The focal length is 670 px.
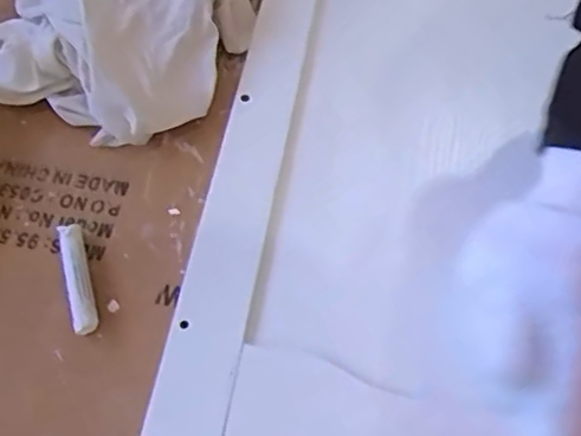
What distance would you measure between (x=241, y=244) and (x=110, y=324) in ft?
0.277

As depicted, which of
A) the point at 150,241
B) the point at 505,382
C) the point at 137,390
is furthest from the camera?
the point at 150,241

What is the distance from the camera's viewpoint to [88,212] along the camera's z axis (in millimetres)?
411

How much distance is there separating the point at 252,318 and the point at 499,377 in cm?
13.1

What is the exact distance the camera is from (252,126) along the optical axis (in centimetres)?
43.1

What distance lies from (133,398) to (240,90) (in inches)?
8.14

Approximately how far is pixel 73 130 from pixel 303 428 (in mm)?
242

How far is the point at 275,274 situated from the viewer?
0.381m

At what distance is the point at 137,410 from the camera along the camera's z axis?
348 millimetres

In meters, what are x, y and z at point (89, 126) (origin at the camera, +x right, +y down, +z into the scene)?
(-0.131, -0.060, 0.438)

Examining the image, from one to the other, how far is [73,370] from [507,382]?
220mm

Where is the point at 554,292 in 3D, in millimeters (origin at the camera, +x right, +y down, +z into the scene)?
(123, 35, 313)

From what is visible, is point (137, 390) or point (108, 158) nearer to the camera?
point (137, 390)

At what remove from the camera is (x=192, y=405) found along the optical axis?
34.0cm

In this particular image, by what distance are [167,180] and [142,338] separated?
4.19 inches

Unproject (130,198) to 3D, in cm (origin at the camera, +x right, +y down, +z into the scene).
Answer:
(-9.9, -1.2, 41.9)

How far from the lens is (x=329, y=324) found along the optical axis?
0.361m

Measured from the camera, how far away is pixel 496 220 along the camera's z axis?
352 millimetres

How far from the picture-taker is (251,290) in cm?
37.3

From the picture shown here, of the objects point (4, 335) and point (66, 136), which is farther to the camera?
point (66, 136)

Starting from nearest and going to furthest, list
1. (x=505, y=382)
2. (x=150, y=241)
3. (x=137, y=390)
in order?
1. (x=505, y=382)
2. (x=137, y=390)
3. (x=150, y=241)

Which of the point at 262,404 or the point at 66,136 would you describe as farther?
the point at 66,136

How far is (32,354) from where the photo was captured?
0.365 metres
